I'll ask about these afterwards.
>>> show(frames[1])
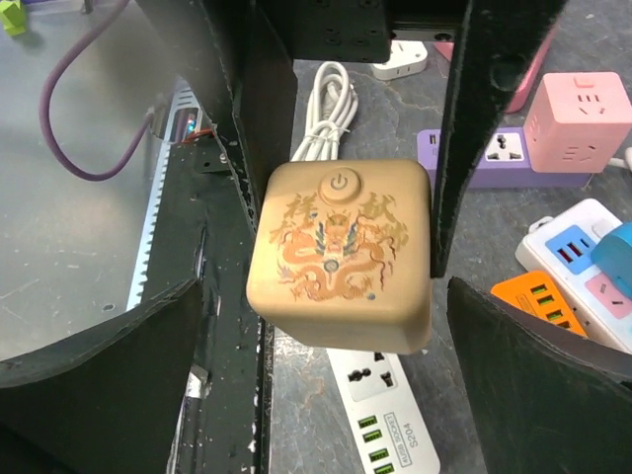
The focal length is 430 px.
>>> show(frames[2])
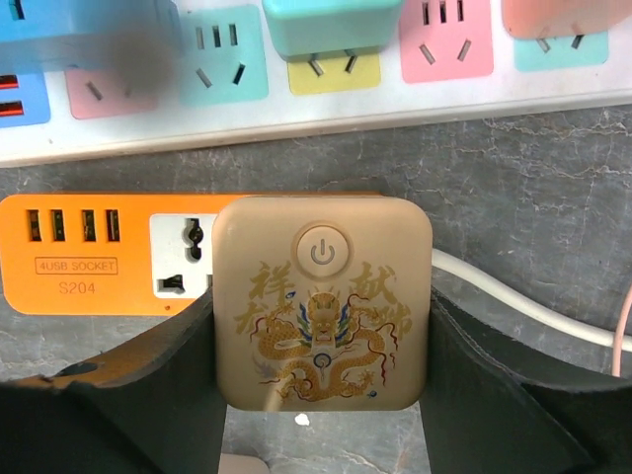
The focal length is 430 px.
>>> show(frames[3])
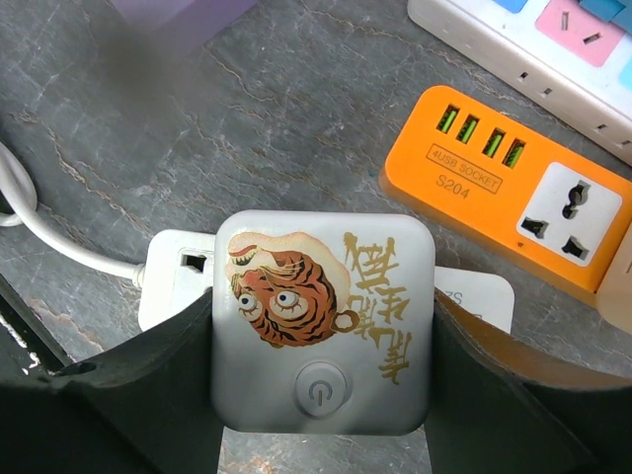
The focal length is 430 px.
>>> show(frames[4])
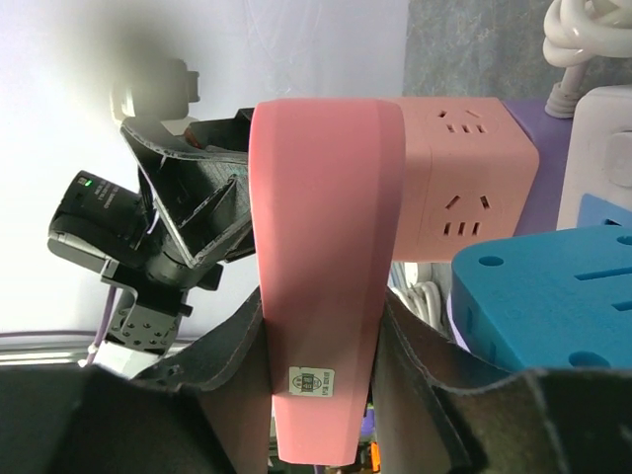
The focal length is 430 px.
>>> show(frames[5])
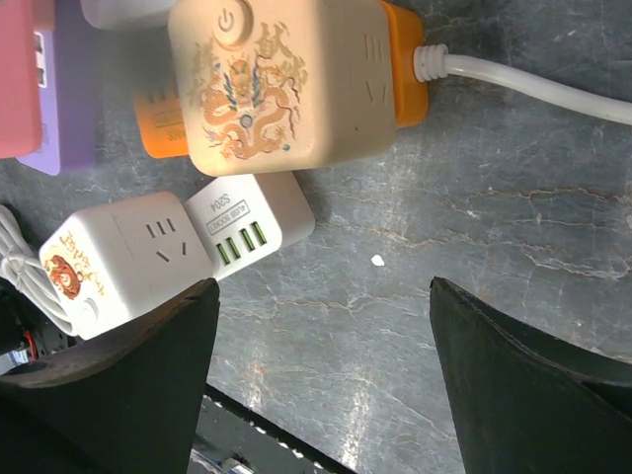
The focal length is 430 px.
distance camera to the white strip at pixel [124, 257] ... 0.200 metres
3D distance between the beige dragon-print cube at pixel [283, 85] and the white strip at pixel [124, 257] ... 0.124 metres
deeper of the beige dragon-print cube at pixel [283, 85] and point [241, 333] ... point [241, 333]
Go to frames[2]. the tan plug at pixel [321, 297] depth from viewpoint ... 0.106 metres
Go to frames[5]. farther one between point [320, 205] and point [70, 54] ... point [70, 54]
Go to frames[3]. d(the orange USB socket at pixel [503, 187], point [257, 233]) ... 0.118 metres
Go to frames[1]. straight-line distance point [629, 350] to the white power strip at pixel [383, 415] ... 0.179 metres
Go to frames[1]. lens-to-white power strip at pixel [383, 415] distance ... 0.293 metres
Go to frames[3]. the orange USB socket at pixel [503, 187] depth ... 0.176 metres
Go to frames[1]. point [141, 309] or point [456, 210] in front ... point [141, 309]
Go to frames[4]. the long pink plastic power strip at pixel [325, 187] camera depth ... 0.086 metres
